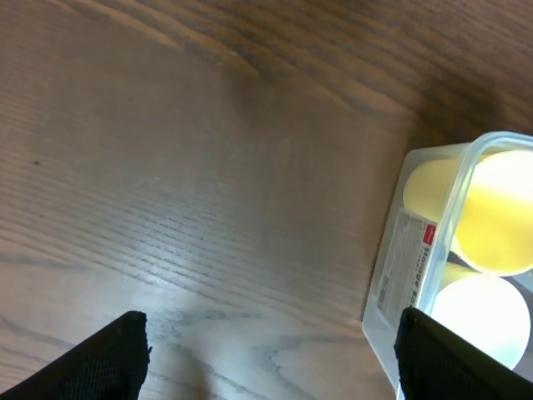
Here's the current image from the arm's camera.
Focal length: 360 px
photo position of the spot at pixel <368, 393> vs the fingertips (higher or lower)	Lower.
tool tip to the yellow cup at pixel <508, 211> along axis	0.14 m.
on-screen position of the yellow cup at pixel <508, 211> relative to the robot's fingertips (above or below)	Above.
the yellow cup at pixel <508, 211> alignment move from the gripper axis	Right: 0.16 m and down: 0.04 m.
